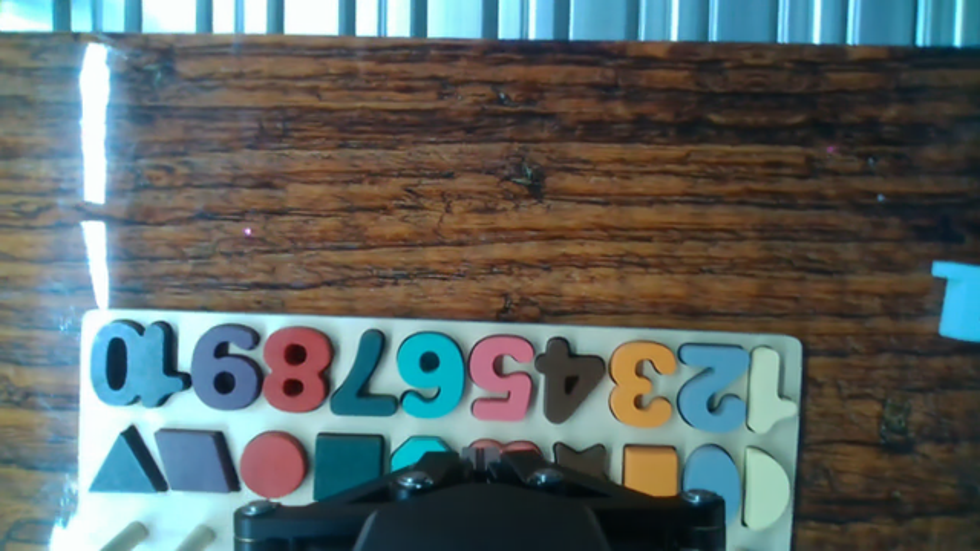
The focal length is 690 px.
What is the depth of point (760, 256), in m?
0.393
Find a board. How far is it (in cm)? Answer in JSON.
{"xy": [668, 407], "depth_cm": 38.2}
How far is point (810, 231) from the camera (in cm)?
39.3
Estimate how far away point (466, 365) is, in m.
0.383
